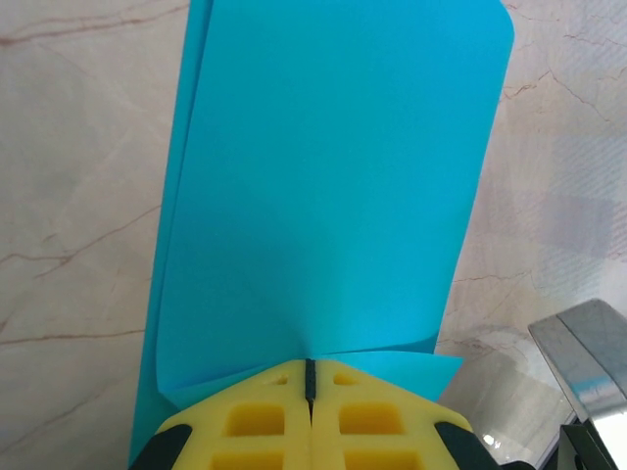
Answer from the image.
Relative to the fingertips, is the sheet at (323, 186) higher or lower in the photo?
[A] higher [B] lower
[A]
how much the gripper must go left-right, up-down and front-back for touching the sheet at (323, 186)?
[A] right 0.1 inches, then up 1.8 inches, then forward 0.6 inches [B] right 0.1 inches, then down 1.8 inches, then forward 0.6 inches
[A]
